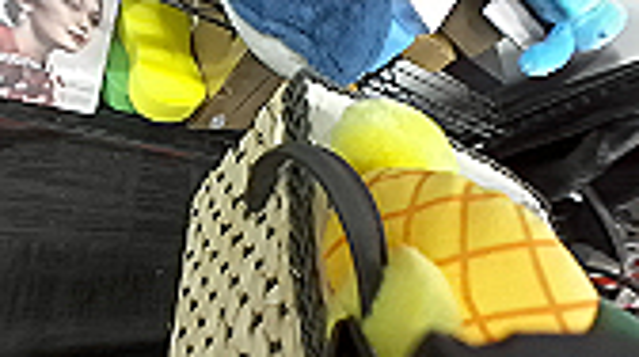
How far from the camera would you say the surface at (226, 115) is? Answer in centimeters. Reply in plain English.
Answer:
The camera sees the surface at (226, 115) at a depth of 39.9 cm.
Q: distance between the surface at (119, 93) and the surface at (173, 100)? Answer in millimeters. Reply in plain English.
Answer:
The straight-line distance between the surface at (119, 93) and the surface at (173, 100) is 51 mm.
